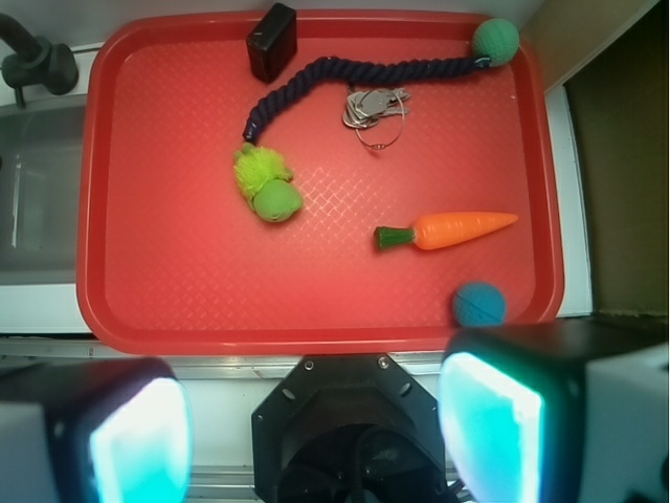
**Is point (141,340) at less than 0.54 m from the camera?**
yes

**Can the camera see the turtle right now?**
yes

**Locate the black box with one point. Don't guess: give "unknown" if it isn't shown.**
(271,43)

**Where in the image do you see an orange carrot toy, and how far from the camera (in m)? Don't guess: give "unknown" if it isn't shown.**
(462,231), 0.284 m

